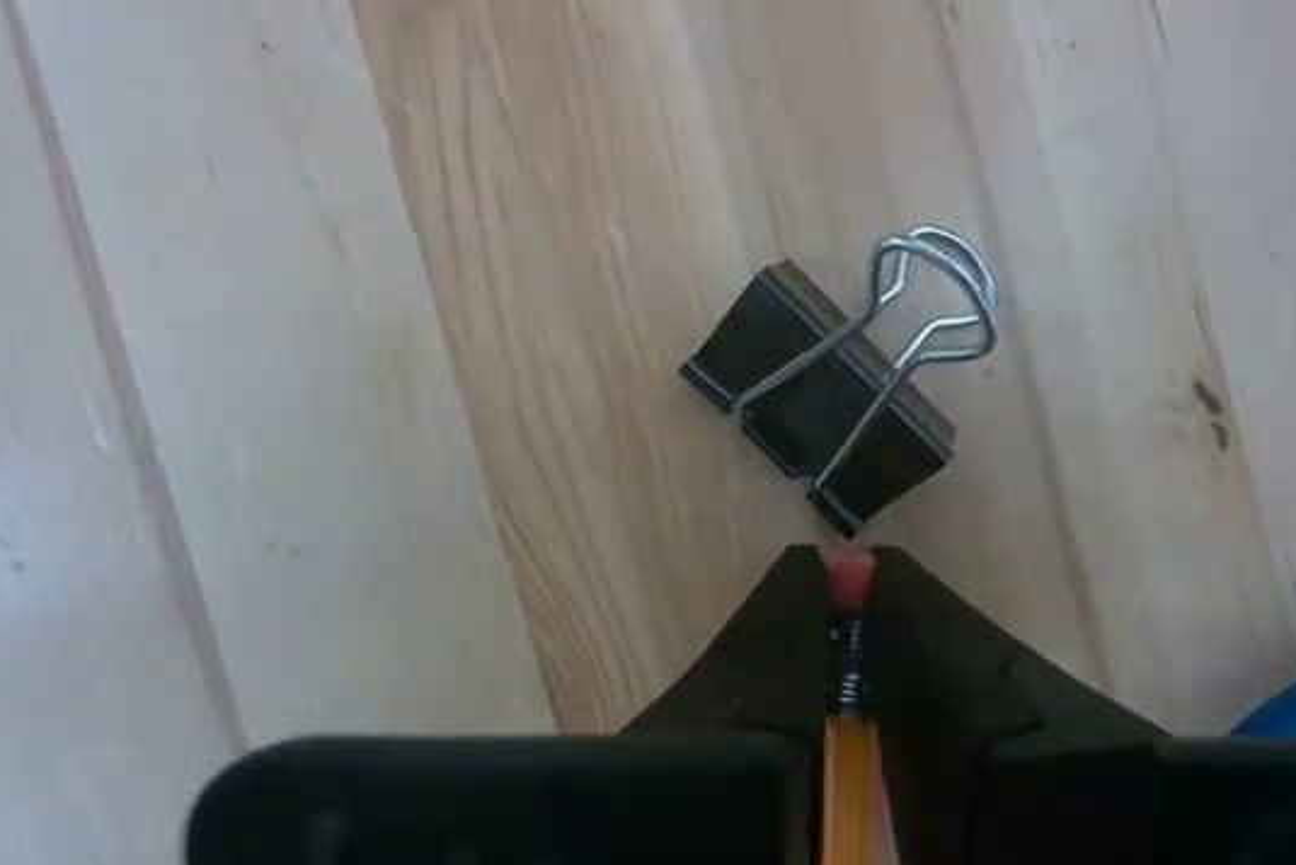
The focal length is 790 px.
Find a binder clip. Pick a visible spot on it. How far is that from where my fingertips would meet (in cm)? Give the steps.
Where the fingertips would meet: at (844, 574), depth ≈ 10.9 cm
Binder clip: at (790, 367), depth ≈ 9.7 cm
Forward = object depth - fingertip depth = 9.7 - 10.9 = -1.2 cm
Right of the fingertips ≈ -0.8 cm
Down from the fingertips ≈ -2.8 cm
Straight-line distance = √(forward² + right² + down²) = √((-1.2)² + (-0.8)² + (-2.8)²) = 3.1 cm
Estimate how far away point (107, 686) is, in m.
0.110
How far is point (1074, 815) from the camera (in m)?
0.045
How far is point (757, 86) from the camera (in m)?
0.107
